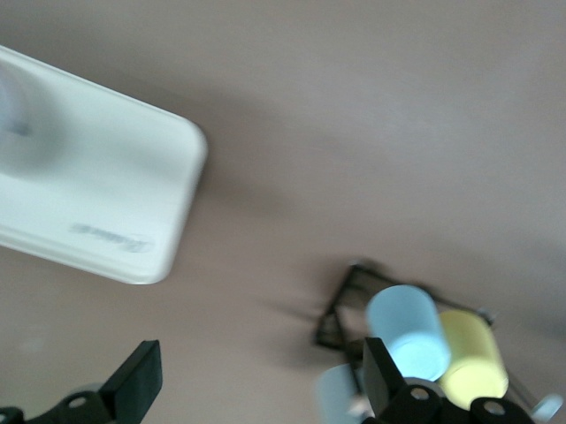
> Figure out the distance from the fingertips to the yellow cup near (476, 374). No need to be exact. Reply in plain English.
The yellow cup near (476, 374) is located 28 centimetres from the end effector's fingertips.
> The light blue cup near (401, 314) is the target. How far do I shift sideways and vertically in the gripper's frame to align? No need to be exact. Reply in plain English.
To center the light blue cup near (401, 314) on the tool axis, the gripper moves 13 centimetres right and 5 centimetres down.
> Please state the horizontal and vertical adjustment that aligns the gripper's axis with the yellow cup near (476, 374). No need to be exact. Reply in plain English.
Aligning the claw with the yellow cup near (476, 374) in the gripper's own frame takes 20 centimetres right and 11 centimetres down.
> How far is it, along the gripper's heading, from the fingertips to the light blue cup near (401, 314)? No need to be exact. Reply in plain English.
To be level with the light blue cup near (401, 314), the gripper must still advance 18 centimetres.
